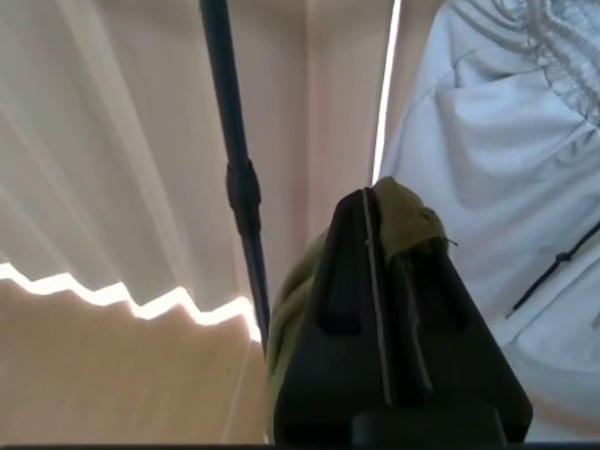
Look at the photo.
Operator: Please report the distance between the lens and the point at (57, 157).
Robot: Roughly 89.3 cm from the viewpoint.
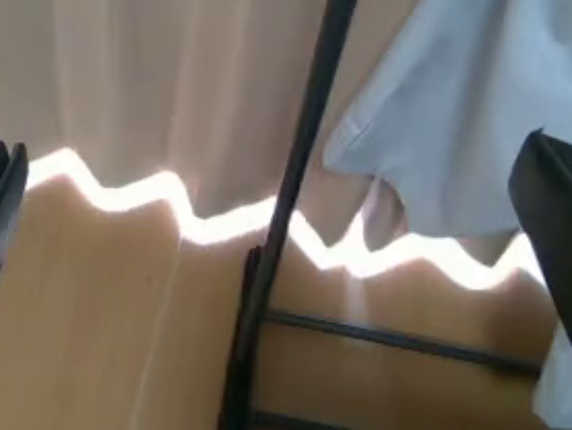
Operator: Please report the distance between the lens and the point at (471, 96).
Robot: Roughly 80.0 cm from the viewpoint.
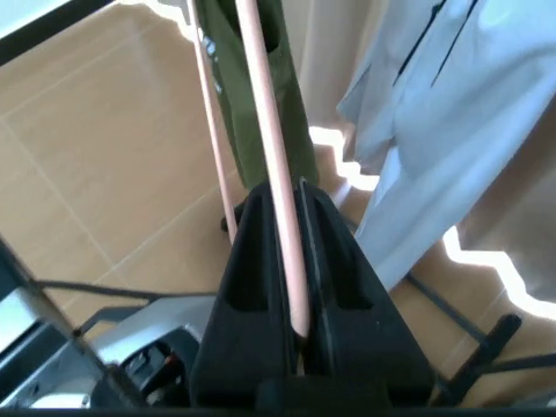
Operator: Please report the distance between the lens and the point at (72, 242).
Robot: Roughly 123.6 cm from the viewpoint.
